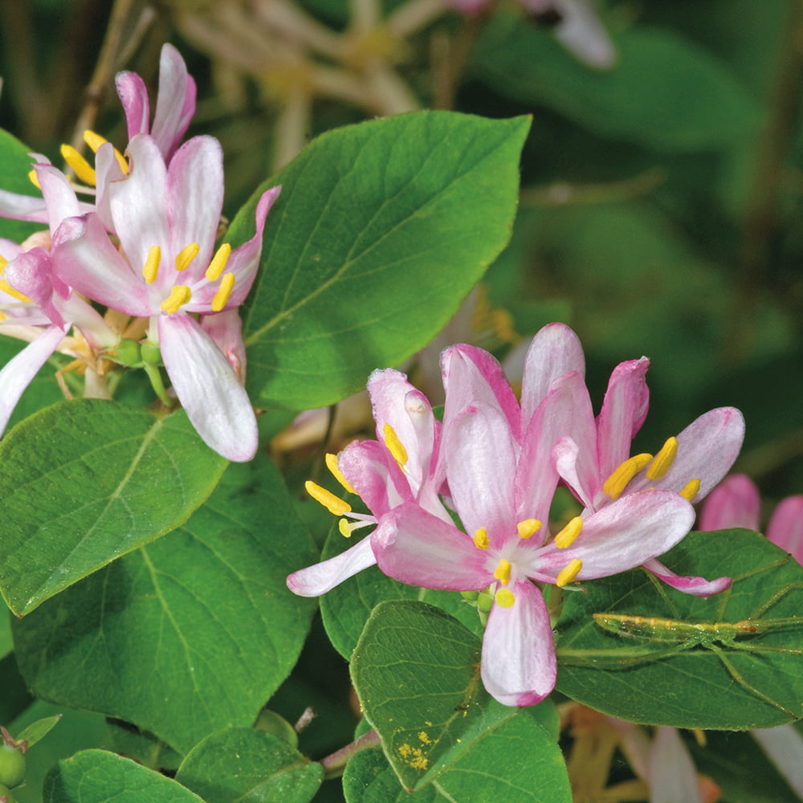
How long would a straight line from the curled pink petal at column 519, row 650 to the green leaf at column 183, row 619 be (cm)? Just the number. 2.9
Please check if the oval green leaf at column 373, row 249's width goes beyond 4 cm. No
For a two-finger grasp, how wide is the flower cluster at column 519, row 491 (cm)? Just the number. 3.2
need distance the flower cluster at column 519, row 491 to the oval green leaf at column 373, row 249
Report lengths in cm. Just the number. 2.7
